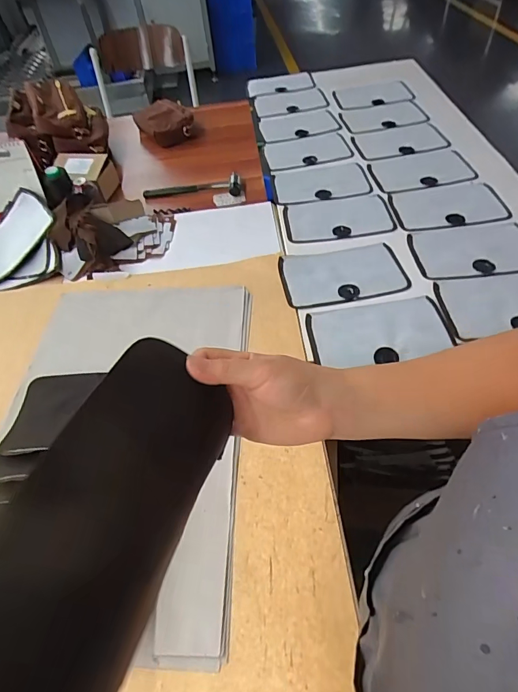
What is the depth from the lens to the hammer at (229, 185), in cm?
99.7
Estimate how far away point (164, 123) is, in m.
1.153
